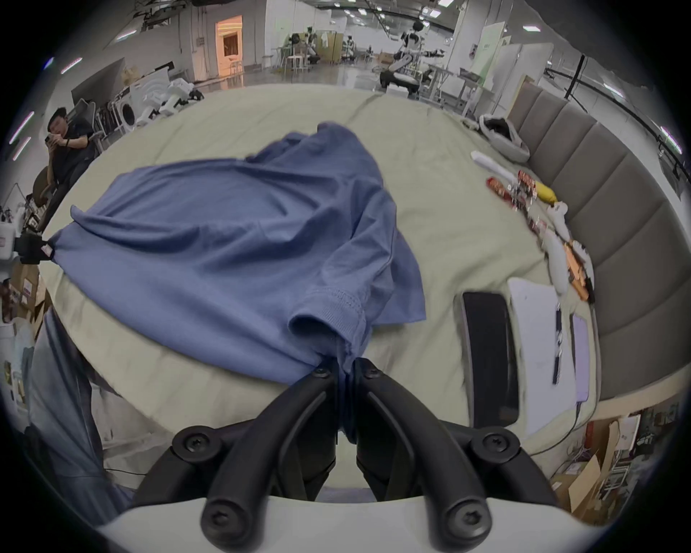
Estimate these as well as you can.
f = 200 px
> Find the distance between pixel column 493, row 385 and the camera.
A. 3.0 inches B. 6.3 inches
B
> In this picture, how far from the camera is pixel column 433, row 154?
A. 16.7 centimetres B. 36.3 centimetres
B
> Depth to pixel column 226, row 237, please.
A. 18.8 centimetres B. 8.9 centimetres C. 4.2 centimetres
A
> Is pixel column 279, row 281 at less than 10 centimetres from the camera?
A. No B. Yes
A
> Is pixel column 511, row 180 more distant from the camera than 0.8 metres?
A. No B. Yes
A
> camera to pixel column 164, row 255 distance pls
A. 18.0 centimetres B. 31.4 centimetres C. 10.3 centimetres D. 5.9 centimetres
A
